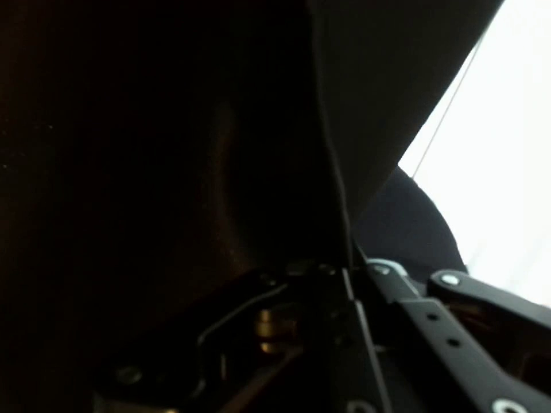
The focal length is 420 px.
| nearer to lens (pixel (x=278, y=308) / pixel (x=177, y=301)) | Pixel (x=278, y=308). |
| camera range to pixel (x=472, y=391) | 7.5 centimeters. |
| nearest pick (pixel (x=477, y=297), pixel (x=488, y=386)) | Pixel (x=488, y=386). |
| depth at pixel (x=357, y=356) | 8.4 centimeters. |
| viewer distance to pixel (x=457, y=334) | 9.4 centimeters. |
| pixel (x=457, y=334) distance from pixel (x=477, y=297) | 2.6 centimeters. |
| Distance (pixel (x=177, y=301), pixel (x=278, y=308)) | 5.5 centimeters. |
